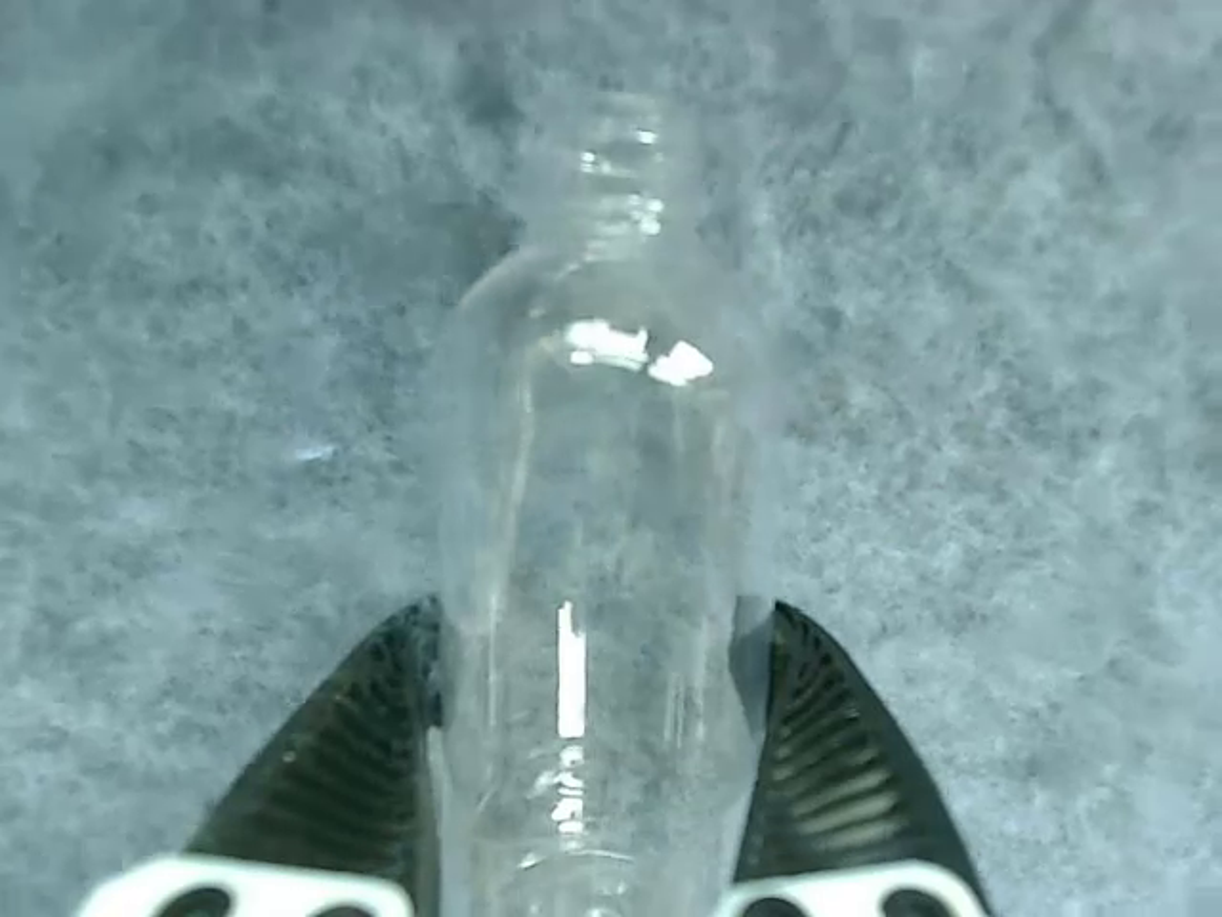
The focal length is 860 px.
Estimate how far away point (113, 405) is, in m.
0.121
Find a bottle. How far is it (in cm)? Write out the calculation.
Location: (604, 654)
Opposite edges: (442, 509), (755, 503)
Apparent size = sqrt((755 - 442)^2 + (509 - 503)^2) = 313 px
Actual size: about 4.4 cm
Distance = focal length * actual size / apparent size = 860 * 4.4 / 313 = 12.1 cm
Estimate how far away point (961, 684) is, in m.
0.133
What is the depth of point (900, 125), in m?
0.115
